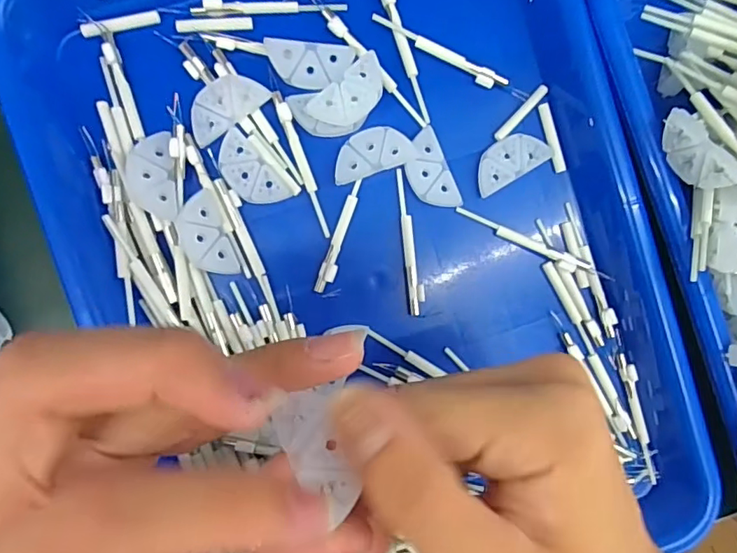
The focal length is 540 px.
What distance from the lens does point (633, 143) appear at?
0.236m

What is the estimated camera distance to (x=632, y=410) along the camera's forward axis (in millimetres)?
265

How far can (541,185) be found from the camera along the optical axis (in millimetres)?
262

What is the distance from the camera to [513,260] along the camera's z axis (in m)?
0.261

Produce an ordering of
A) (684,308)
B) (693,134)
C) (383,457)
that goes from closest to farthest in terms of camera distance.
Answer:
(383,457)
(693,134)
(684,308)

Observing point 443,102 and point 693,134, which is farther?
point 443,102

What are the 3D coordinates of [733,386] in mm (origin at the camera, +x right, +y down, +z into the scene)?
(167, 50, 237)

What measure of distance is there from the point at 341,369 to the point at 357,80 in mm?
150

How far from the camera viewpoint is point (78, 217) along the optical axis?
0.241 metres

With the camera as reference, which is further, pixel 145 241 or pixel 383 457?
pixel 145 241

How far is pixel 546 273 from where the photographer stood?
0.862 feet

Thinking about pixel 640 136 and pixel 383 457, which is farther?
pixel 640 136

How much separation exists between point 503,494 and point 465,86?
0.189 meters

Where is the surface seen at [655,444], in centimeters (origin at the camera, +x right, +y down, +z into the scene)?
(14.8, 8.6, 26.9)

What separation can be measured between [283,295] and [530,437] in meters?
0.147

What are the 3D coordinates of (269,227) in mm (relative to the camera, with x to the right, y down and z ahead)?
(-46, -23, 257)

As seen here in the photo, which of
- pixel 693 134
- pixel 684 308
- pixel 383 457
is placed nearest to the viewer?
pixel 383 457

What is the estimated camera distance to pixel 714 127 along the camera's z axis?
22.1cm

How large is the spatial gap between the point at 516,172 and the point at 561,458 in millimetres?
154

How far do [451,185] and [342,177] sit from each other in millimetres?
52

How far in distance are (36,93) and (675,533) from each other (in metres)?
0.355

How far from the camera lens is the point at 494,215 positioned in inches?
10.23

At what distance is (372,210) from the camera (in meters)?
0.259
